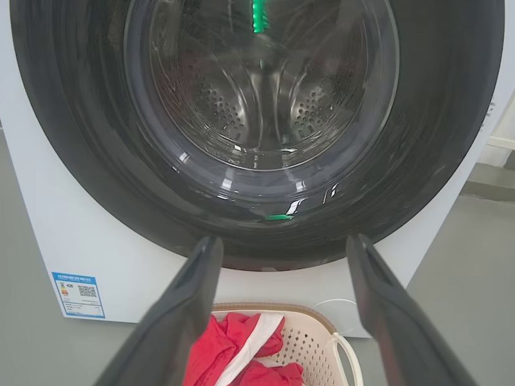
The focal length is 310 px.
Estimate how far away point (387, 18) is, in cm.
31.5
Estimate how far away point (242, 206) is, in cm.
42.2
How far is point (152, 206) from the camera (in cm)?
39.7
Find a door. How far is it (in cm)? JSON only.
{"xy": [438, 128], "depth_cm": 35.2}
